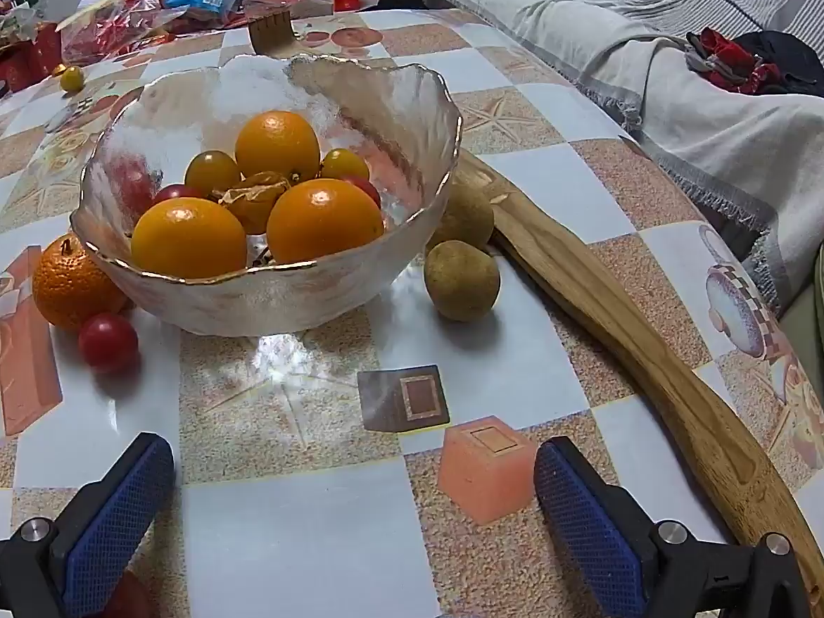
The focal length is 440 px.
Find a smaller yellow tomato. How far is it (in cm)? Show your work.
Location: (341, 164)
Endpoints: (322, 163), (366, 164)
Size in pixels = sqrt((366 - 322)^2 + (164 - 163)^2) = 44 px
Real size ≈ 1.7 cm
Depth = focal length * real size / size in pixels = 440 * 1.7 / 44 = 17.0 cm
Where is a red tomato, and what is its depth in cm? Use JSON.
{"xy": [107, 338], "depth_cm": 11.8}
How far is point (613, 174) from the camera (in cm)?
18.0
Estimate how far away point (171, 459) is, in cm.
10.7
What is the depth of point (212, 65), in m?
0.277
